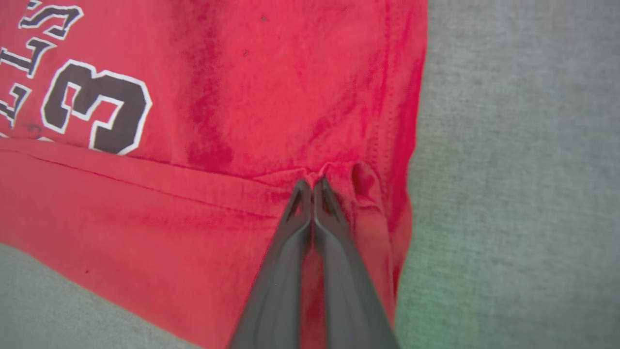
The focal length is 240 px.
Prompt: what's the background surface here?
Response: plain grey, fabric-like surface

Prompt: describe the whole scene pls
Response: A red piece of clothing with black, white-outlined lettering and a number is spread on a plain grey surface, with part of it folded over. Two dark gripper fingers come in from the bottom edge, and their tips meet at the fabric near a fold. The grey surface has a slight green tint toward the lower right.

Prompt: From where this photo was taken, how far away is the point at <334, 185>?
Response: about 9.3 cm

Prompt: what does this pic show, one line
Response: A gripper's two dark fingers closed at a fold in a red jersey-style garment on a grey surface.

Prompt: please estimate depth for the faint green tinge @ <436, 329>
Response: about 9.1 cm

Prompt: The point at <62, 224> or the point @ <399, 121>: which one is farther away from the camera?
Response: the point at <62, 224>

